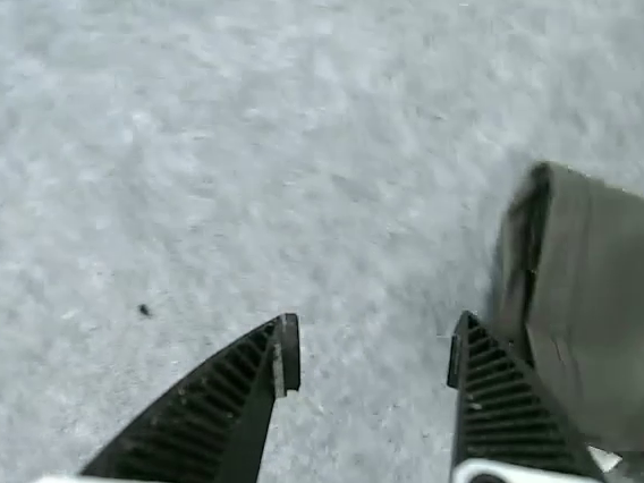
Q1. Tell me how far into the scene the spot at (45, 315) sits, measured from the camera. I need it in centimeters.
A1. 23.8 cm

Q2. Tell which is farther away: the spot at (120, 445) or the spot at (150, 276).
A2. The spot at (150, 276)

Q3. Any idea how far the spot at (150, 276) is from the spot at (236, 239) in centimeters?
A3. 4.4 cm

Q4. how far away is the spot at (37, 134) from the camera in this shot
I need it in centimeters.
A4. 23.1 cm

